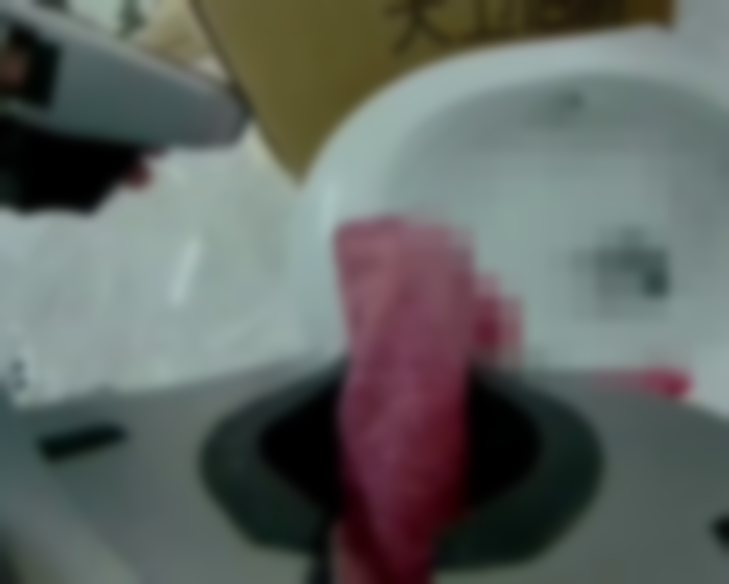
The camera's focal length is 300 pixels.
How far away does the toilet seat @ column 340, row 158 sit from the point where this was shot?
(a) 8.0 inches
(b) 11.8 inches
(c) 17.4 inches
a
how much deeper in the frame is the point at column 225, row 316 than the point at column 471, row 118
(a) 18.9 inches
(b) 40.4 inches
a
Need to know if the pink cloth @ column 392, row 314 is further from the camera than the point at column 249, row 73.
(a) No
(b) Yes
a
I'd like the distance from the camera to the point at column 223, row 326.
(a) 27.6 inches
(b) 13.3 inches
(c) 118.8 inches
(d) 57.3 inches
a
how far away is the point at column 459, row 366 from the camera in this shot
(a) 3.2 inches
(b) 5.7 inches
a
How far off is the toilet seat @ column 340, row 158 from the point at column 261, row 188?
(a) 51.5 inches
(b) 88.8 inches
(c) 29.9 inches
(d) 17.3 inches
c
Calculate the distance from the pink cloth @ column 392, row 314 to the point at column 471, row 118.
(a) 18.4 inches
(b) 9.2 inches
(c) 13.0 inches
b
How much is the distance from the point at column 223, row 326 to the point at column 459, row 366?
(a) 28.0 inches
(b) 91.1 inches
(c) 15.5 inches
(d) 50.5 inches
a
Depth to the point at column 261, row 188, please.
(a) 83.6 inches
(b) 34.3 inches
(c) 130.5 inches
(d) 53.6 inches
b
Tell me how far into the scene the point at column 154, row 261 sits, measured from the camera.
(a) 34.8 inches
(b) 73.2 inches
a
